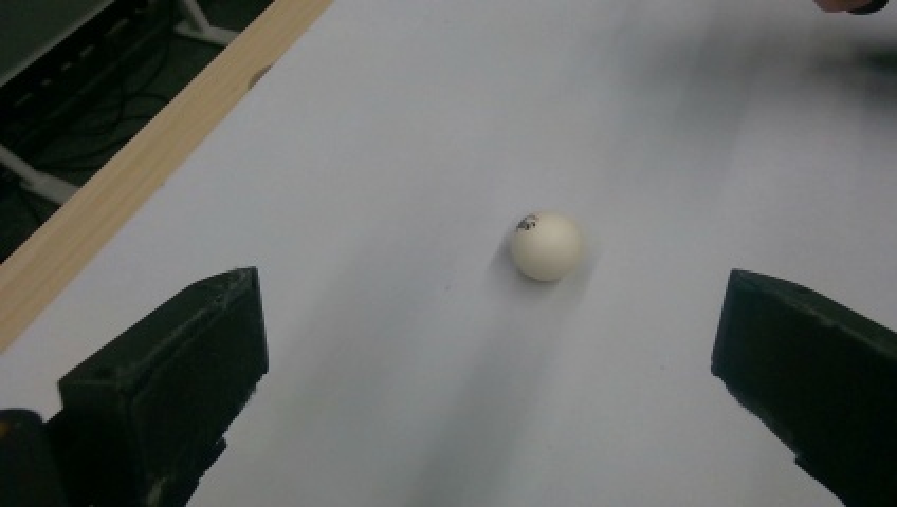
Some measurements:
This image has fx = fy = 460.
To fit around the white ball, the fingers should spread 1.5 in.
The camera depth at the white ball is 9.6 in.
